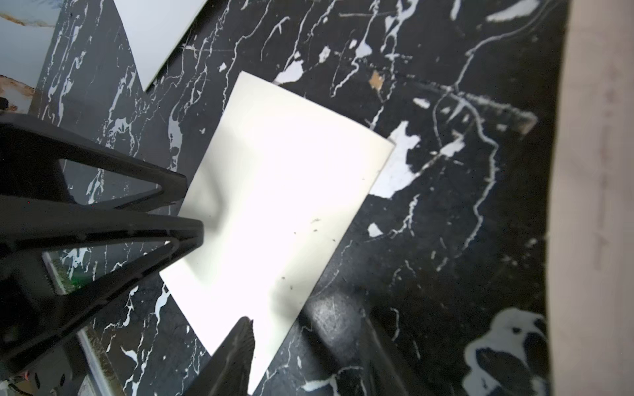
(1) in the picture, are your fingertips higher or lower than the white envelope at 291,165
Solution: Lower
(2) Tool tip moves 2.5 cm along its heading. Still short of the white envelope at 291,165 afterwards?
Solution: Yes
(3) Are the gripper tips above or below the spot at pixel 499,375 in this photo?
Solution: Above
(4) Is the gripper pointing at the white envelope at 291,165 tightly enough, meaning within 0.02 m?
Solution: No
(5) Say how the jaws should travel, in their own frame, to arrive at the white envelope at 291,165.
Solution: Left: 1.0 cm, up: 5.0 cm and forward: 5.3 cm
